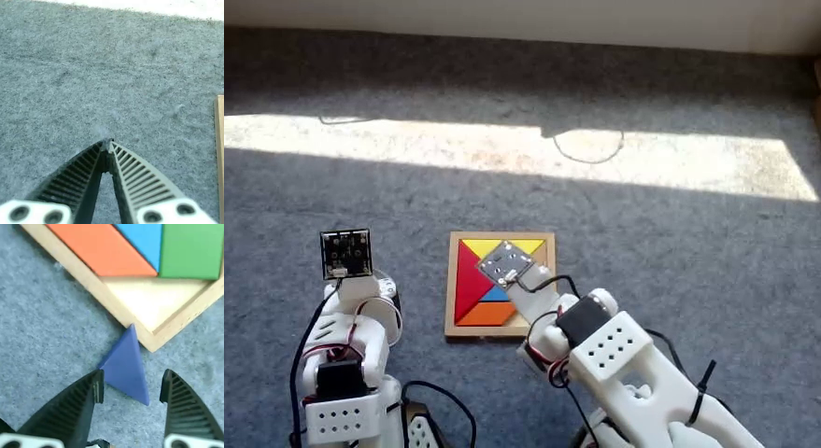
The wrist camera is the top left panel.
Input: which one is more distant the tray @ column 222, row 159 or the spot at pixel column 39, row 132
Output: the spot at pixel column 39, row 132
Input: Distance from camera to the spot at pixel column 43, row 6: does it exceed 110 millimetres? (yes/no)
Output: yes
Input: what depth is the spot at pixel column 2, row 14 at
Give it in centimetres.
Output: 23.9 centimetres
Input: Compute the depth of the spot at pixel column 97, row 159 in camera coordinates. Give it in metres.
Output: 0.112 metres
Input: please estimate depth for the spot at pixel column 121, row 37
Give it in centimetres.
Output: 21.2 centimetres
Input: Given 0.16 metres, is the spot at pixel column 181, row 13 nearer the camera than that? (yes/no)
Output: no
